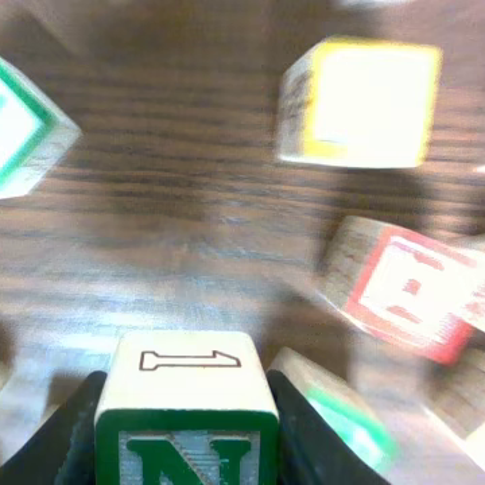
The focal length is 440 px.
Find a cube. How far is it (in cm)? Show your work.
Location: (185, 418)
Endpoints: (97, 408), (275, 408)
Size in pixels = 275 - 97 = 178 px
Actual size ~ 3.1 cm
Depth = focal length * actual size / size in pixels = 440 * 3.1 / 178 = 7.7 cm
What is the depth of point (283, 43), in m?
0.141
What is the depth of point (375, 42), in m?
0.142
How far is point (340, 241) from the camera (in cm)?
15.0
